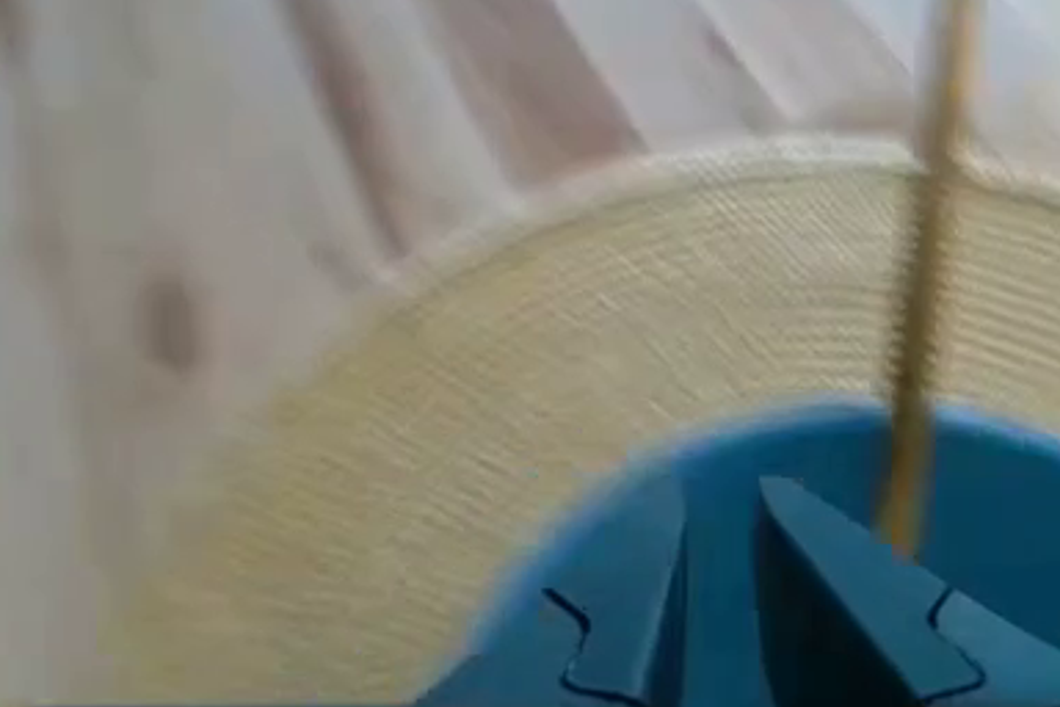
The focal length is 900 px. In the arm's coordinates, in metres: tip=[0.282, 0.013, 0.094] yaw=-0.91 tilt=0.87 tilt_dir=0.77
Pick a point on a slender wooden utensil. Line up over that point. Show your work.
Slender wooden utensil: pixel (928, 274)
Going straight down, the gripper lands at: (753, 672)
Gap right in the image ~ 0.055 m
Gap up in the image ~ 0.107 m
Image right, in the arm's axes = (cos(yaw), sin(yaw)) = (cos(-0.91), sin(-0.91)) = (0.614, -0.790)
Image up, in the arm's axes = (-sin(yaw), cos(yaw)) = (0.790, 0.614)
Move = gap right * image right + gap up * image up = 0.055 * (0.614, -0.790) + 0.107 * (0.790, 0.614) = (0.118, 0.022) m
Goal = tip + move = (0.282, 0.013) + (0.118, 0.022) = (0.400, 0.035) m
Distance to move = sqrt(0.118**2 + 0.022**2) = 0.120 m
Already lined up (within 0.02 m)? 0.120 >= 0.02, so no
